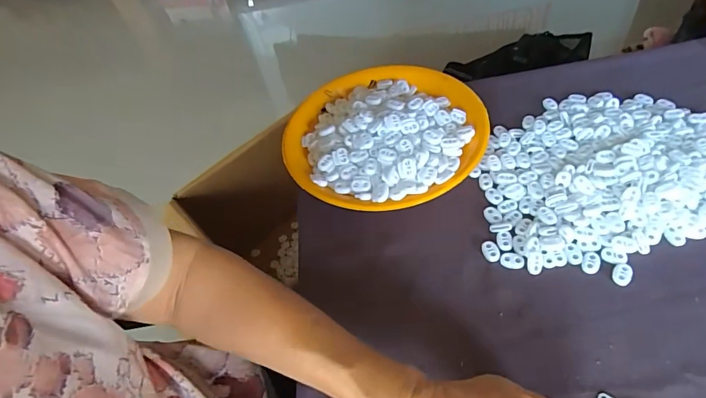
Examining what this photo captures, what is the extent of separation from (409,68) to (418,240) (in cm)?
26.7

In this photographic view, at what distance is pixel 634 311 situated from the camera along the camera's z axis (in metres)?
0.345

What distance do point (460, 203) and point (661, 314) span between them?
0.210 metres

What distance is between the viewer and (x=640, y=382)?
31.2cm

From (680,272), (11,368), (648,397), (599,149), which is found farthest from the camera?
(599,149)

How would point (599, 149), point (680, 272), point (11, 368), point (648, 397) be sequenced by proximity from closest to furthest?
point (11, 368) < point (648, 397) < point (680, 272) < point (599, 149)

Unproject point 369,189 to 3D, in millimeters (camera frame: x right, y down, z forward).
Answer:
(20, -10, 438)

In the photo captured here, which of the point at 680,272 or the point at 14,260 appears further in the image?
the point at 680,272

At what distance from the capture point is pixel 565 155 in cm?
45.1

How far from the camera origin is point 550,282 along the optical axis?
1.231 ft

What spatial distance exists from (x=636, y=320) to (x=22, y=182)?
44.9 cm

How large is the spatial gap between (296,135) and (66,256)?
316mm

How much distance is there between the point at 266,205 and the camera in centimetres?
96.9

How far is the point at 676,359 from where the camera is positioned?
12.43 inches

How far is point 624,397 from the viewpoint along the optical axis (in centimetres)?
30.8

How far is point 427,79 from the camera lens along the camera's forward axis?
1.799ft

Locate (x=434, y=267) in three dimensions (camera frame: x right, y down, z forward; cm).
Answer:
(8.3, 6.8, 40.8)

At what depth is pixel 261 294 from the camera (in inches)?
12.85

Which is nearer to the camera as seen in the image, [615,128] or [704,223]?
[704,223]

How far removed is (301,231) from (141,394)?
0.203 meters

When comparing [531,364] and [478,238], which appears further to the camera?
[478,238]

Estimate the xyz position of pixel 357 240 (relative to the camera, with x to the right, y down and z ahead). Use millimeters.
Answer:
(7, 42, 428)

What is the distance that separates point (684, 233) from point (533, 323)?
0.179 m
